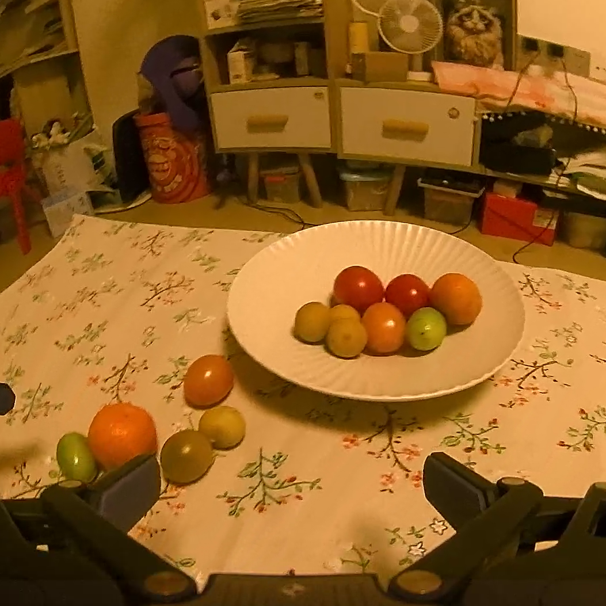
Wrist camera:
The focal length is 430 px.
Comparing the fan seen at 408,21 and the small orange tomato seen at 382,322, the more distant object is the fan.
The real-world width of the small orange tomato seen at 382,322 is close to 3 centimeters.
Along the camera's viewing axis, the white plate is 34 centimeters out.
